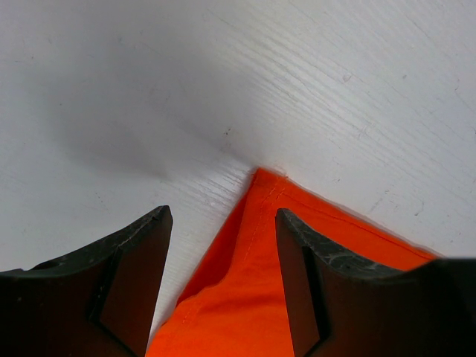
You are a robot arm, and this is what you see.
Question: What's the distance between the gripper's fingertips and the fabric seen at [230, 310]? [cm] Roughly is fine.
Answer: 11 centimeters

